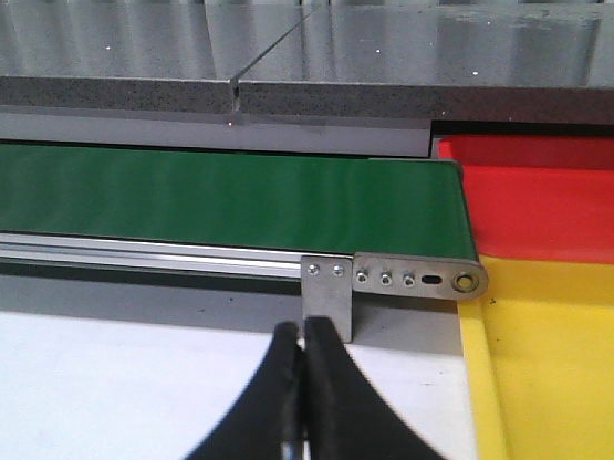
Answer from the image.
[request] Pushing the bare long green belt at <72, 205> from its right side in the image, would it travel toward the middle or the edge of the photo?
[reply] the edge
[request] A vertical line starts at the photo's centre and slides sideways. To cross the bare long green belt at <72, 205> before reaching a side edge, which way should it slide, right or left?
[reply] left
